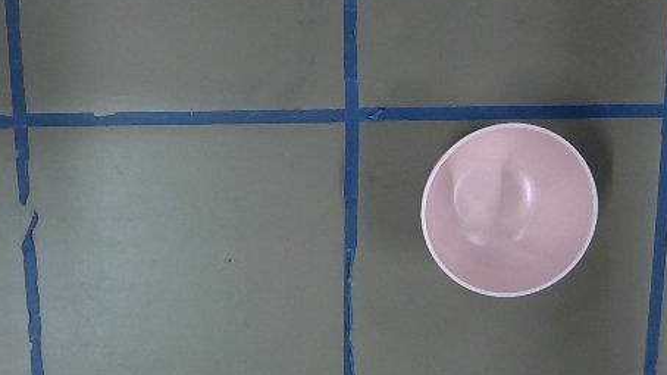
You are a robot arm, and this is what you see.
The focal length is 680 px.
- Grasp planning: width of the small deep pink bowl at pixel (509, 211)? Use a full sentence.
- The estimated width of the small deep pink bowl at pixel (509, 211) is 4.6 inches.
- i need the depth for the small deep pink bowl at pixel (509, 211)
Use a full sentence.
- In camera coordinates, the small deep pink bowl at pixel (509, 211) has a depth of 20.3 inches.
